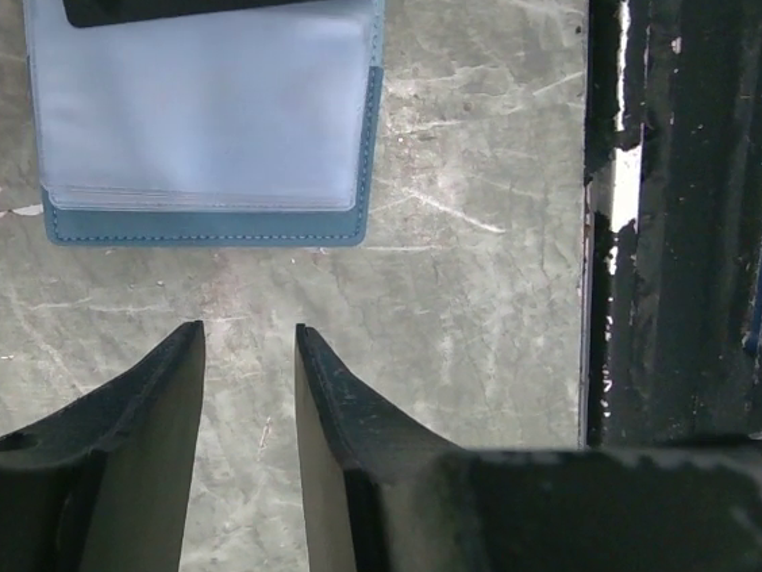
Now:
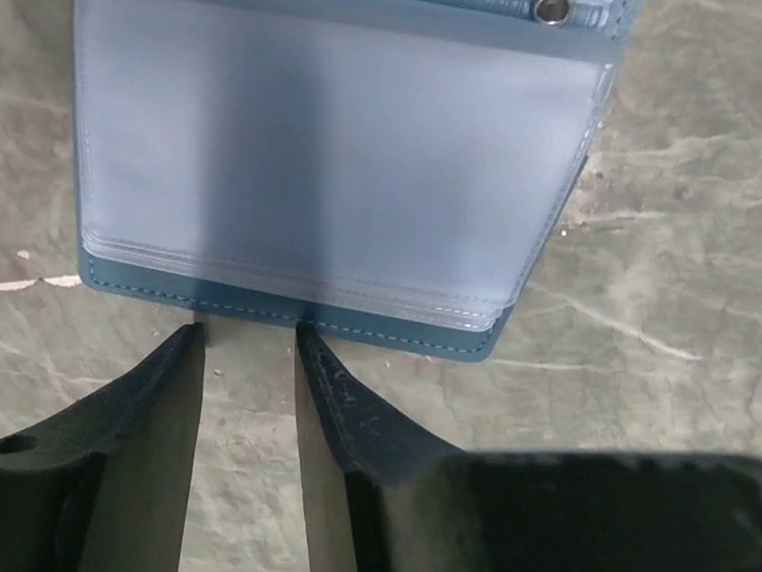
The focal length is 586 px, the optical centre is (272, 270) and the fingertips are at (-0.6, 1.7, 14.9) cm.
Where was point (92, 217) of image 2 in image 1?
[50, 167]
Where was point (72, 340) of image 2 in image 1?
[35, 266]
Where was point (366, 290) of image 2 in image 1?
[263, 201]
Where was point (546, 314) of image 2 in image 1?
[399, 205]
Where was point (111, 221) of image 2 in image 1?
[65, 170]
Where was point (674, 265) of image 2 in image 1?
[474, 159]
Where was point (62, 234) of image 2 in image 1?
[31, 168]
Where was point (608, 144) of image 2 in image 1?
[417, 74]
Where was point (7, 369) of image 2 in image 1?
out of view
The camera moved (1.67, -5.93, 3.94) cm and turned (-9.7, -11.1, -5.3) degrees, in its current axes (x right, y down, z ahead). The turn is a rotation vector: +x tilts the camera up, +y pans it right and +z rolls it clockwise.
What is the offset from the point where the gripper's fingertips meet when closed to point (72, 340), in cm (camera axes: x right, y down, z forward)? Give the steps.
Same point in image 1: (35, 266)
Lens distortion: small
Corrected for the turn = (35, 266) rotated by (9.7, 11.1, 5.3) degrees = (162, 153)
Parallax in y = 153 - 340 = -187 px
Pixels from centre = 153 - 270 = -117 px
Depth = (focal length × move down - pixels from centre × move ahead) / parallax = (586 × (-5.93) - (-117) × 3.94) / (-187) = (-3474.98 - (-460.98)) / (-187) = -3014 / (-187) = 16.1 cm
Right of the camera = (x - centre x) × depth / focal length = (72 - 272) × 16.1 / 586 = -5.5 cm
Down from the camera = (y - centre y) × depth / focal length = (340 - 270) × 16.1 / 586 = 1.9 cm
Offset = (right, down, depth) - fingertips = (-5.5, 1.9, 16.1) - (-0.6, 1.7, 14.9) = (-4.9, 0.2, 1.2) cm
Between the fingers? maybe
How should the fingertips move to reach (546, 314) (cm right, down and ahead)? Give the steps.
Same point in image 1: (399, 205)
Lens distortion: small
Corrected for the turn = (399, 205) rotated by (9.7, 11.1, 5.3) degrees = (543, 113)
Parallax in y = 113 - 314 = -201 px
Pixels from centre = 113 - 270 = -157 px
Depth = (focal length × move down - pixels from centre × move ahead) / parallax = (586 × (-5.93) - (-157) × 3.94) / (-201) = (-3474.98 - (-618.58)) / (-201) = -2856.4 / (-201) = 14.2 cm
Right of the camera = (x - centre x) × depth / focal length = (546 - 272) × 14.2 / 586 = 6.6 cm
Down from the camera = (y - centre y) × depth / focal length = (314 - 270) × 14.2 / 586 = 1.1 cm
Offset = (right, down, depth) - fingertips = (6.6, 1.1, 14.2) - (-0.6, 1.7, 14.9) = (7.2, -0.6, -0.7) cm
Between the fingers? no
